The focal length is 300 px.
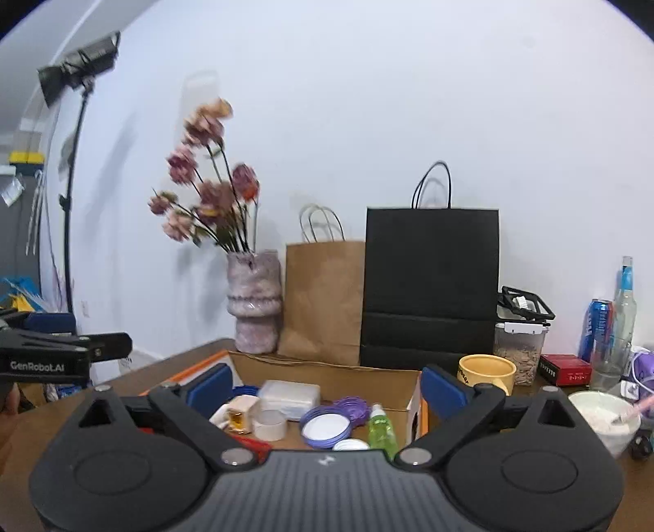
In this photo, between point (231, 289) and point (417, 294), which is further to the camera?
point (231, 289)

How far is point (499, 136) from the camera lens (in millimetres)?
524

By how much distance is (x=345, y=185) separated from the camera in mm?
677

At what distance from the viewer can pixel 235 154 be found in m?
0.784

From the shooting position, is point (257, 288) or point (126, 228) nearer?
point (257, 288)

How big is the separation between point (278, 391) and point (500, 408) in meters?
0.386

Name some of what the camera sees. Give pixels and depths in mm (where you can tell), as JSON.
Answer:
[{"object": "purple lid", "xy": [327, 427], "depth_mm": 367}, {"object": "light stand", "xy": [67, 205]}, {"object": "tape roll", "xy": [269, 425], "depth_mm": 361}, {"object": "red lint brush", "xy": [249, 442]}, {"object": "white bowl", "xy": [605, 417]}, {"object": "yellow mug", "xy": [486, 372]}]

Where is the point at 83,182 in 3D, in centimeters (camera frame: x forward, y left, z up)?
(121.4, 139.0, 63.6)

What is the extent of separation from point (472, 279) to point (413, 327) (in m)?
0.141

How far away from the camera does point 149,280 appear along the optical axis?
3.293 ft

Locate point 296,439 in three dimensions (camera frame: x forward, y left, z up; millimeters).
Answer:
(365, 42, -189)

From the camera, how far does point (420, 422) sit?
294 millimetres

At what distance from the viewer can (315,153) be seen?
0.692 m

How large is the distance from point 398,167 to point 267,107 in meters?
0.420

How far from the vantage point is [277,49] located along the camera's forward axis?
0.689 m

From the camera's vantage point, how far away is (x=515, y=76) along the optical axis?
0.473 meters

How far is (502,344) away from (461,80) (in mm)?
591

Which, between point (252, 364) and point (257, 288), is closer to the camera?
point (252, 364)
